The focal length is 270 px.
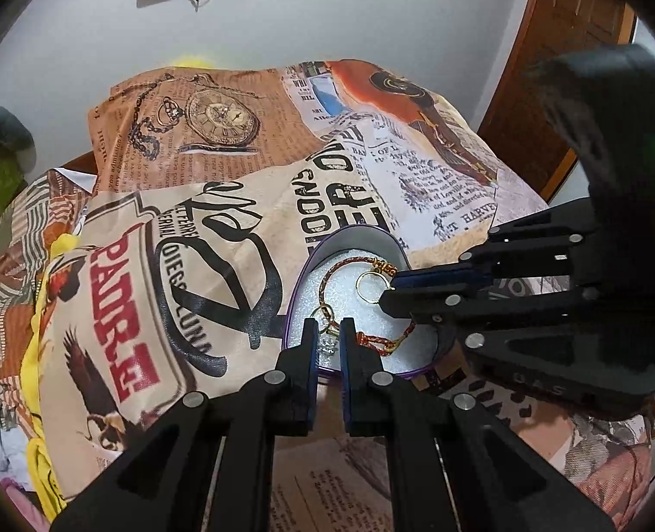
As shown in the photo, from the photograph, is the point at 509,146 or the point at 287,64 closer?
the point at 287,64

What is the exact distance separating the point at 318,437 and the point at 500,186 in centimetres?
35.4

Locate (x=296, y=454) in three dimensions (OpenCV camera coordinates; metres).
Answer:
(-0.017, 0.104, 0.119)

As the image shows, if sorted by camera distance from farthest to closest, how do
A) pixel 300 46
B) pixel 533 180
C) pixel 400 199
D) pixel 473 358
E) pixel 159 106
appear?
1. pixel 533 180
2. pixel 300 46
3. pixel 159 106
4. pixel 400 199
5. pixel 473 358

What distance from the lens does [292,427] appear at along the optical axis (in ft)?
0.222

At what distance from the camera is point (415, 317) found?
127 mm

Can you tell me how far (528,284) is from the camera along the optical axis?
16.3 cm

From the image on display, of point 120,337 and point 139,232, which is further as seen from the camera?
point 139,232

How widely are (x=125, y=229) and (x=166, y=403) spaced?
24.6 centimetres

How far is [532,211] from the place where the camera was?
0.270 metres

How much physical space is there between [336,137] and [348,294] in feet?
0.700

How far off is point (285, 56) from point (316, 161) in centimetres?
115.2

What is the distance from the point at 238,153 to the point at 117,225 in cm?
20.0

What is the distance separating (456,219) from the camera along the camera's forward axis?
22.4 cm

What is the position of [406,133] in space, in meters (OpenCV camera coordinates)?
(0.118, -0.197, 0.351)

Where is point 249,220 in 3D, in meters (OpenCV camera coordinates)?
(-0.064, -0.037, 0.210)

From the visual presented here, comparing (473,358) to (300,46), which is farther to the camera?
(300,46)

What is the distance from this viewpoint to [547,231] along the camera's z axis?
0.344 ft

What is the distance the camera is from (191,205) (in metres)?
0.225

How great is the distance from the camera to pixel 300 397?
75 mm

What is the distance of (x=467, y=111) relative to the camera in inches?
65.20

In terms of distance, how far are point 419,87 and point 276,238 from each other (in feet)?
2.001

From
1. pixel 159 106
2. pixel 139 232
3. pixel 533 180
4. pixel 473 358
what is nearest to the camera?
pixel 473 358
